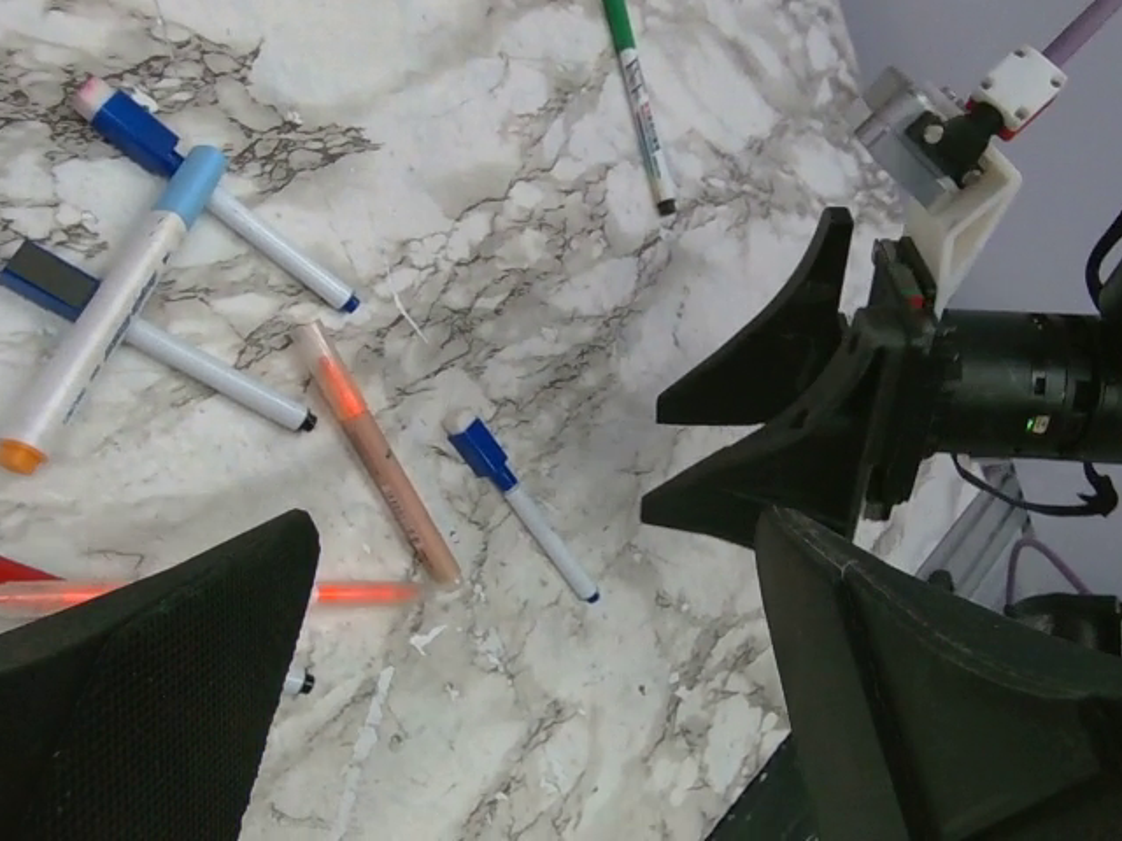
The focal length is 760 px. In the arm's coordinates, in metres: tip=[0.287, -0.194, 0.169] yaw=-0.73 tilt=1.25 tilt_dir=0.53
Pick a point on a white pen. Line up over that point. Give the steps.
White pen: at (51, 402)
Where the gripper would land: (244, 569)
Gap right in the picture ≈ -0.066 m
Gap up in the picture ≈ 0.043 m
Picture right, in the arm's axes = (cos(yaw), sin(yaw)) = (cos(-0.73), sin(-0.73)) = (0.745, -0.667)
Picture up, in the arm's axes = (-sin(yaw), cos(yaw)) = (0.667, 0.745)
Move = gap right × picture right + gap up × picture up = -0.066 × (0.745, -0.667) + 0.043 × (0.667, 0.745) = (-0.020, 0.076) m
New position = tip + move = (0.287, -0.194) + (-0.020, 0.076) = (0.267, -0.118) m
Distance to move = √((-0.020)² + 0.076²) = 0.079 m
Lined up already (within 0.02 m)? 0.079 ≥ 0.02, so no
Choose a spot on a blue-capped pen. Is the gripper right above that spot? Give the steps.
Blue-capped pen: at (468, 433)
Where the gripper would land: (244, 569)
Gap right in the picture ≈ 0.084 m
Gap up in the picture ≈ 0.060 m
Picture right, in the arm's axes = (cos(yaw), sin(yaw)) = (cos(-0.73), sin(-0.73)) = (0.745, -0.667)
Picture up, in the arm's axes = (-sin(yaw), cos(yaw)) = (0.667, 0.745)
Move = gap right × picture right + gap up × picture up = 0.084 × (0.745, -0.667) + 0.060 × (0.667, 0.745) = (0.103, -0.011) m
New position = tip + move = (0.287, -0.194) + (0.103, -0.011) = (0.390, -0.205) m
Distance to move = √(0.103² + (-0.011)²) = 0.104 m
Lined up (within 0.02 m)? 0.104 ≥ 0.02, so no
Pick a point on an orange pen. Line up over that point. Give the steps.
Orange pen: at (333, 381)
Where the gripper would land: (244, 569)
Gap right in the picture ≈ 0.022 m
Gap up in the picture ≈ 0.071 m
Picture right, in the arm's axes = (cos(yaw), sin(yaw)) = (cos(-0.73), sin(-0.73)) = (0.745, -0.667)
Picture up, in the arm's axes = (-sin(yaw), cos(yaw)) = (0.667, 0.745)
Move = gap right × picture right + gap up × picture up = 0.022 × (0.745, -0.667) + 0.071 × (0.667, 0.745) = (0.064, 0.038) m
New position = tip + move = (0.287, -0.194) + (0.064, 0.038) = (0.351, -0.156) m
Distance to move = √(0.064² + 0.038²) = 0.074 m
Lined up already (within 0.02 m)? 0.074 ≥ 0.02, so no
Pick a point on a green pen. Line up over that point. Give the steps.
Green pen: at (628, 62)
Where the gripper would land: (244, 569)
Gap right in the picture ≈ 0.192 m
Gap up in the picture ≈ 0.309 m
Picture right, in the arm's axes = (cos(yaw), sin(yaw)) = (cos(-0.73), sin(-0.73)) = (0.745, -0.667)
Picture up, in the arm's axes = (-sin(yaw), cos(yaw)) = (0.667, 0.745)
Move = gap right × picture right + gap up × picture up = 0.192 × (0.745, -0.667) + 0.309 × (0.667, 0.745) = (0.349, 0.102) m
New position = tip + move = (0.287, -0.194) + (0.349, 0.102) = (0.636, -0.092) m
Distance to move = √(0.349² + 0.102²) = 0.364 m
Lined up already (within 0.02 m)? 0.364 ≥ 0.02, so no
